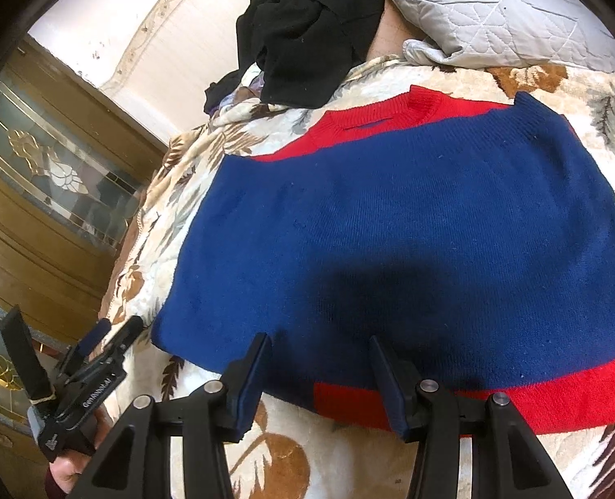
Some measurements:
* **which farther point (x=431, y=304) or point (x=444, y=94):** point (x=444, y=94)
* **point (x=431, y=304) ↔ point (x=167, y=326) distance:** 0.234 metres
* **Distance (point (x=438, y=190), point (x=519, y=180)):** 0.059 metres
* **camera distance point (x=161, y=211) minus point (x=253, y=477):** 0.410 metres
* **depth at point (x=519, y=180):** 0.113 metres
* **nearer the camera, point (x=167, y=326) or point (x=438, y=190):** point (x=438, y=190)
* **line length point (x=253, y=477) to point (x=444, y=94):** 0.372 metres
